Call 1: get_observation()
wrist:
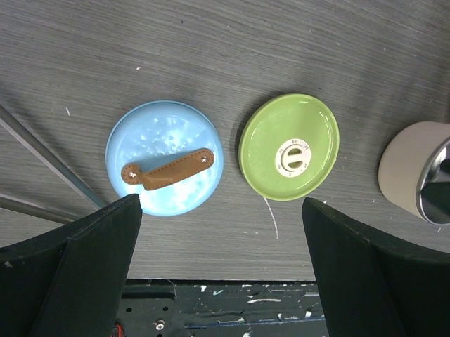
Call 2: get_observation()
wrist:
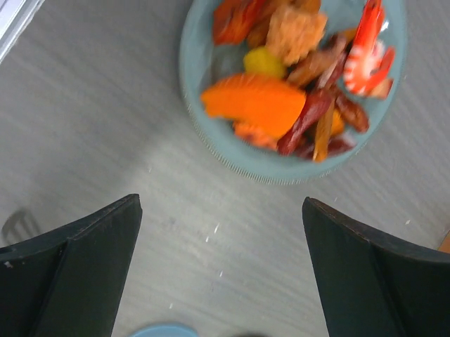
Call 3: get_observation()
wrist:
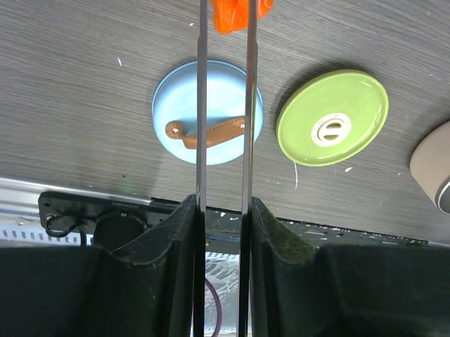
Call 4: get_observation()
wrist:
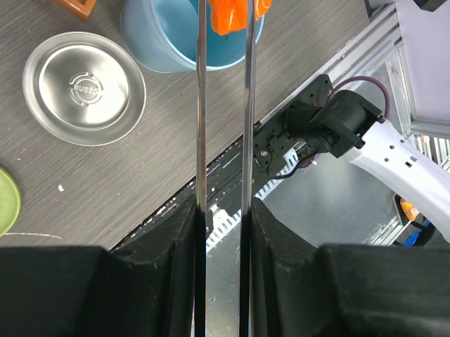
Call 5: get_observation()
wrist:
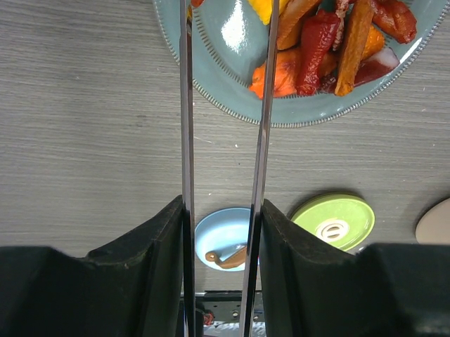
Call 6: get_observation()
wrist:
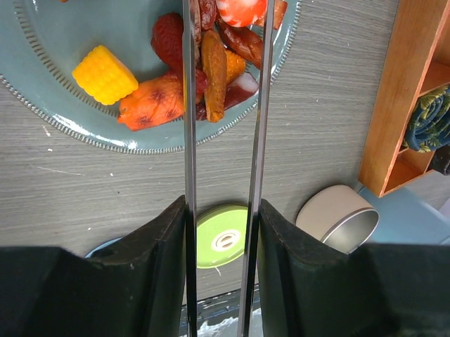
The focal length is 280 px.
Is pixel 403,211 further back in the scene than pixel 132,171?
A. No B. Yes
B
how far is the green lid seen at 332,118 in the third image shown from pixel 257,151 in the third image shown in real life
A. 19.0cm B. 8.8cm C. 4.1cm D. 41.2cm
B
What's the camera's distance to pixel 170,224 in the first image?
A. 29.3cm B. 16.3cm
A
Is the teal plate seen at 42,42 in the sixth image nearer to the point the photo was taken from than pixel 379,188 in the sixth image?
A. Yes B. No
A
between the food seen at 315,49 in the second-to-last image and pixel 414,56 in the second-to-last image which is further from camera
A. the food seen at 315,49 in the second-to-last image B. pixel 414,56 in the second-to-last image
B
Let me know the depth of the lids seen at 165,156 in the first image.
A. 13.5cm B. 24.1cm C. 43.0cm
B
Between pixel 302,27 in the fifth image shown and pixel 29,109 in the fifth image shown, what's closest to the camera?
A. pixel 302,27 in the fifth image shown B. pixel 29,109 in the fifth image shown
A
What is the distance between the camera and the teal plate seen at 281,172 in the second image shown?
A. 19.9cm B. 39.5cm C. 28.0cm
C
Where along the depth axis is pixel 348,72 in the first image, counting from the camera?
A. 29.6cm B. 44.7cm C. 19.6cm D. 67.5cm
A
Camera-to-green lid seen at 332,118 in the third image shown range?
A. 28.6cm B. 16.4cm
A
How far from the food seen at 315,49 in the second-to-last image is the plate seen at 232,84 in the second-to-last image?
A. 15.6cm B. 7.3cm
B
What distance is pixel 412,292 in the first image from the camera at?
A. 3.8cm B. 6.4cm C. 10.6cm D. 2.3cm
B
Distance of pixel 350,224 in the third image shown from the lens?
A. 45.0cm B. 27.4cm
A
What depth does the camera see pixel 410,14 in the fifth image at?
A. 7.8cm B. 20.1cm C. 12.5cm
B
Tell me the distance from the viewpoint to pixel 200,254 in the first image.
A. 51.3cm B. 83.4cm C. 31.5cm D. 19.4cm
C
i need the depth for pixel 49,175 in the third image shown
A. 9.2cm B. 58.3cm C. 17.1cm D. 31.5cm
D
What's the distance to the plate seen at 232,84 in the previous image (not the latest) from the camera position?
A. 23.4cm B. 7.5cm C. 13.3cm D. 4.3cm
A
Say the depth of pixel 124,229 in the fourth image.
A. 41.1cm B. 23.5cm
A
